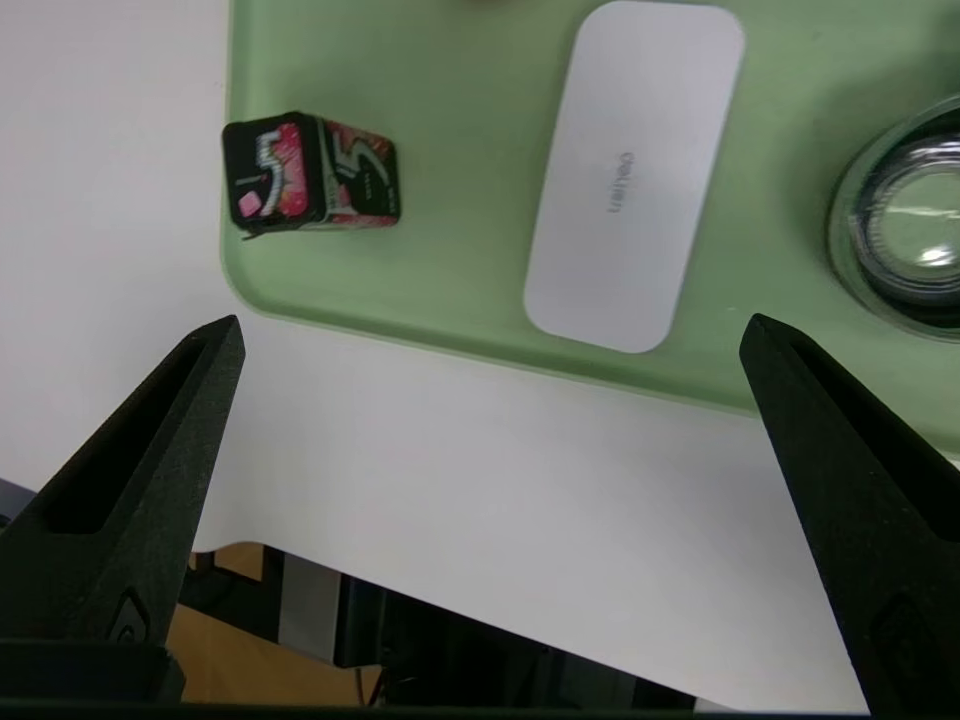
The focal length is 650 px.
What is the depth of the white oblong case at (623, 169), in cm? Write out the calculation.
Real span ~ 6.1 cm
Opposite edges: (549, 151), (706, 189)
Span in the image = sqrt((706 - 549)**2 + (189 - 151)**2) = 162 px
Depth = focal length * real span / span in the image = 650 * 6.1 / 162 = 24.5 cm
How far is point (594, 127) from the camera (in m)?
0.246
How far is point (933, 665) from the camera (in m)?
0.068
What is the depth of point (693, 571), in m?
0.293
